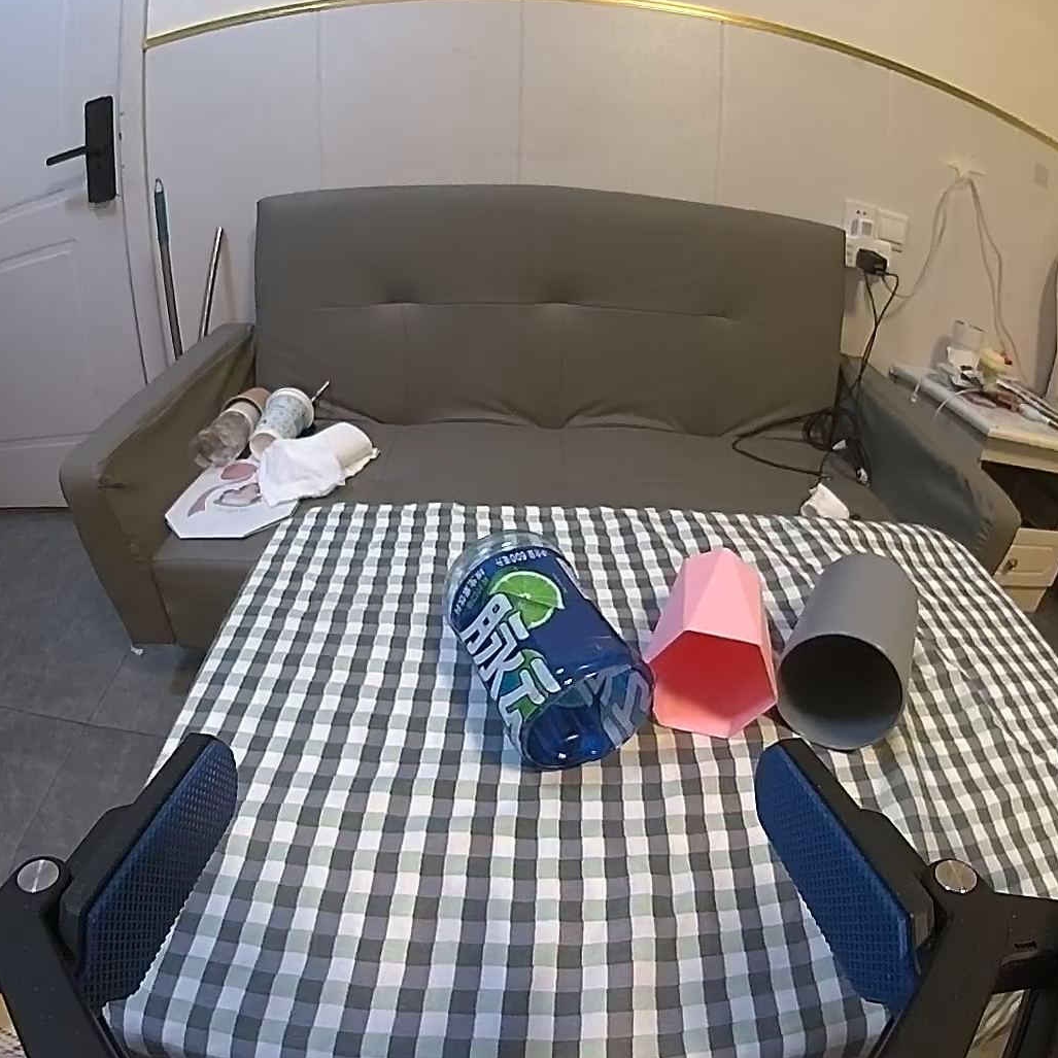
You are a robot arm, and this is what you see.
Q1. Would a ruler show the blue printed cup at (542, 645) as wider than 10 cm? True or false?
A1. False.

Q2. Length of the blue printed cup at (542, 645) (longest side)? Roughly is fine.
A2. Approximately 12 cm.

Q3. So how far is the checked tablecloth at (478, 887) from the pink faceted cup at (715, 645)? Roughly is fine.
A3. Approximately 15 cm.

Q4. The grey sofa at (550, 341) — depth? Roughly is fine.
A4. Approximately 111 cm.

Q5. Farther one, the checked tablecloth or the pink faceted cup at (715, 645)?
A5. The pink faceted cup.

